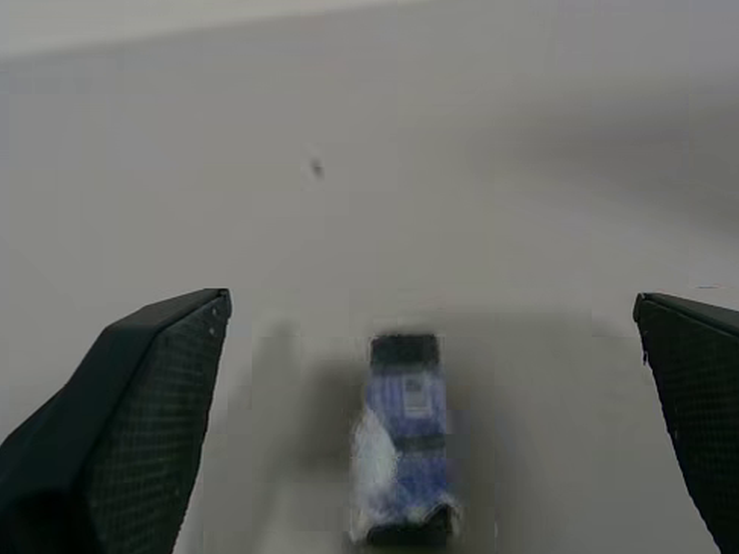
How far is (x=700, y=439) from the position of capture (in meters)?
0.082

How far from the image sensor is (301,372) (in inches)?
5.27

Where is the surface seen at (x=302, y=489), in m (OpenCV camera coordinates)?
(-0.013, 0.041, 0.116)

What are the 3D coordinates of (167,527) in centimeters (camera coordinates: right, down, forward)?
(-2.6, 3.2, 7.7)

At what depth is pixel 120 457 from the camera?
65mm

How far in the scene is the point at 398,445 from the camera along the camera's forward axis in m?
0.104

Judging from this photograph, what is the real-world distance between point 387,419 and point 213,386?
3.1cm

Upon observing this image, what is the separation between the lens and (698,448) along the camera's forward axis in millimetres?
82

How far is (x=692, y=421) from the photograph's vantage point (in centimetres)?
8.3

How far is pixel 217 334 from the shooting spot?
10.0 centimetres

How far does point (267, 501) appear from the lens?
0.376 feet

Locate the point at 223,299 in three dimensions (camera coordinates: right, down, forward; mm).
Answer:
(-25, 4, 103)

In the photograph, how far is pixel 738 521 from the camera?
0.072 m
